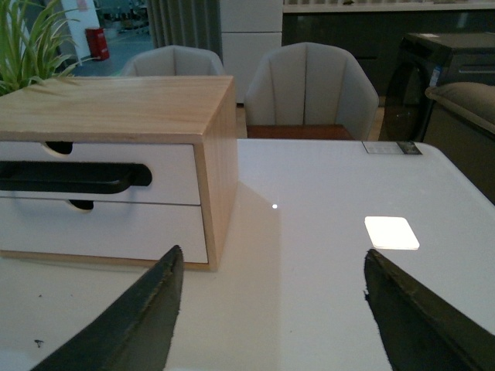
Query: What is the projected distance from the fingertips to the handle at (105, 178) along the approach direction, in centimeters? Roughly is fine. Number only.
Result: 23
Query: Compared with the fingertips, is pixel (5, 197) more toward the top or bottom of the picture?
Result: Top.
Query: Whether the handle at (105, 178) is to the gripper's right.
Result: No.
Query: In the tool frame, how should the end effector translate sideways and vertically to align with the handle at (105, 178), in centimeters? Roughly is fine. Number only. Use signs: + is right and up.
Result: -17, -9
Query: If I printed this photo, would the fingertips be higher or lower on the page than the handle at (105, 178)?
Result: Lower.
